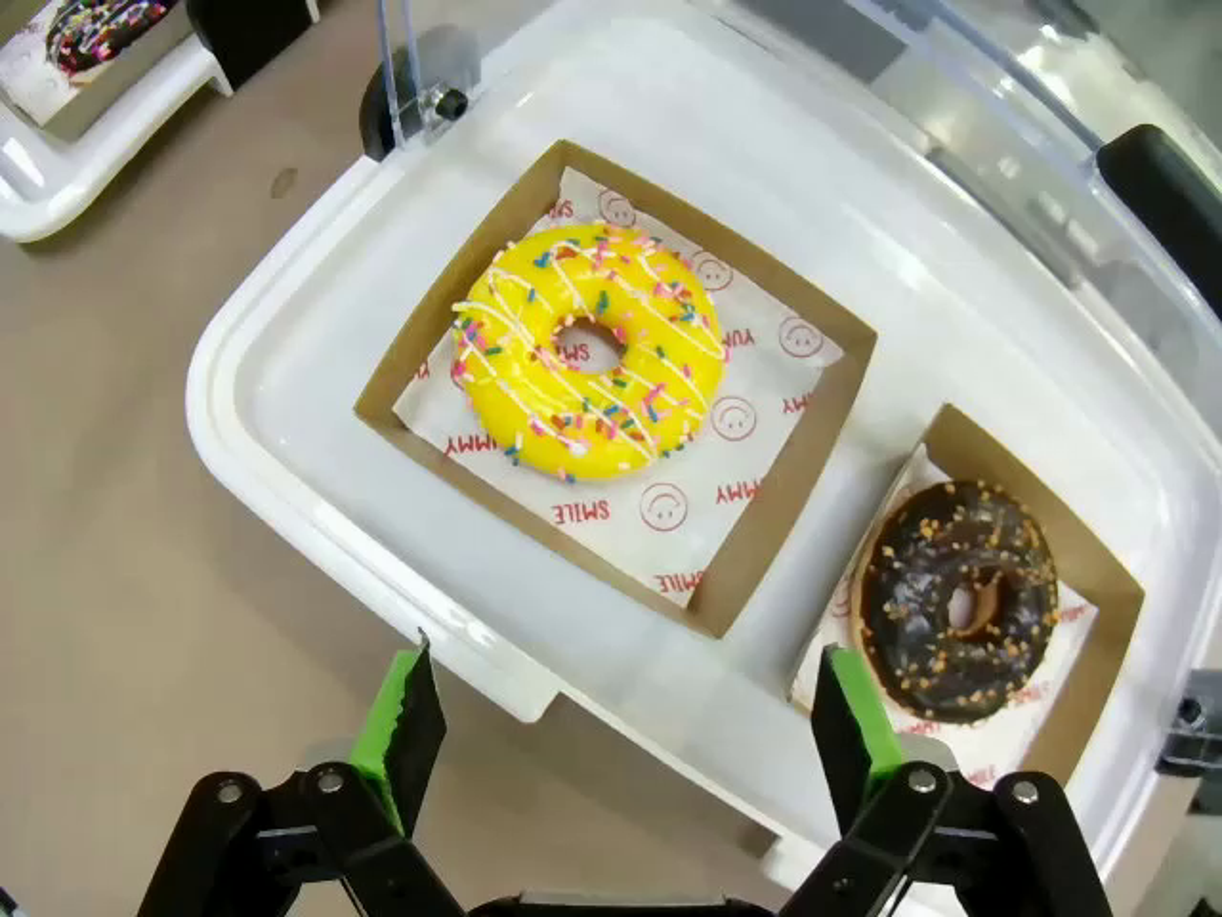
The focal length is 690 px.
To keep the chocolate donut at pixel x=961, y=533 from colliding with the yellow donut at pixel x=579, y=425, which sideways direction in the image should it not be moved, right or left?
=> Left
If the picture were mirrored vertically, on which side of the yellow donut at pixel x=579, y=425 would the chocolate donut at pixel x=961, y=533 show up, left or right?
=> Right
